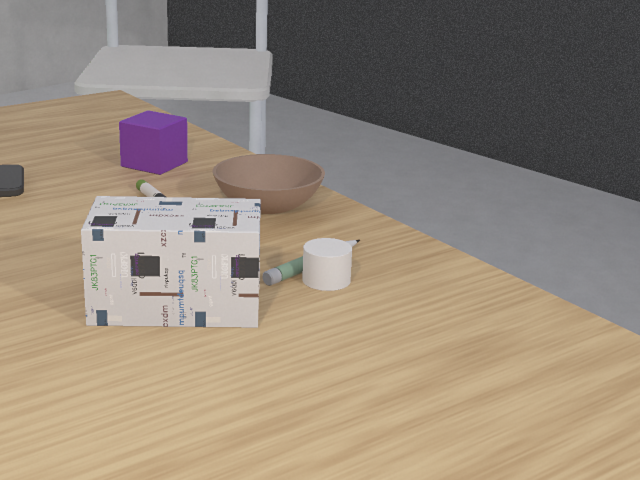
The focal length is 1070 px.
**Question:** How far off is the box at <172, 262> from whoever took this picture?
**Answer:** The box at <172, 262> appears at a camera distance of 29.0 inches.

**Question:** Quick one: depth of the cube at <153, 142>?
**Answer:** The distance between the lens and the cube at <153, 142> is 41.1 inches.

**Question:** How far do you reckon the bowl at <269, 177> is from the cylinder at <327, 264>?
**Answer:** Measured point to point, the bowl at <269, 177> and the cylinder at <327, 264> are 8.9 inches apart.

**Question:** the depth at the surface at <147, 140>?
**Answer:** Along the camera's viewing axis, the surface at <147, 140> is 41.2 inches out.

